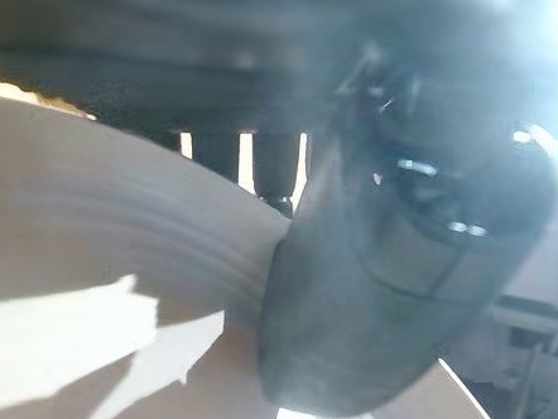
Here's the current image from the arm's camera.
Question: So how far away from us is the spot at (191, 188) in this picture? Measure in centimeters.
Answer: 9.5 cm

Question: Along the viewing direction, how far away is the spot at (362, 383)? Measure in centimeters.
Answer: 6.8 cm

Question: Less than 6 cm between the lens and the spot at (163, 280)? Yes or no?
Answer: no

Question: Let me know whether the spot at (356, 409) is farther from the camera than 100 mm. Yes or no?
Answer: no

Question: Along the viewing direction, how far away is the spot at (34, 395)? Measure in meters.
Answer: 0.090 m

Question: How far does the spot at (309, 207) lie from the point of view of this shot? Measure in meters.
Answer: 0.061 m

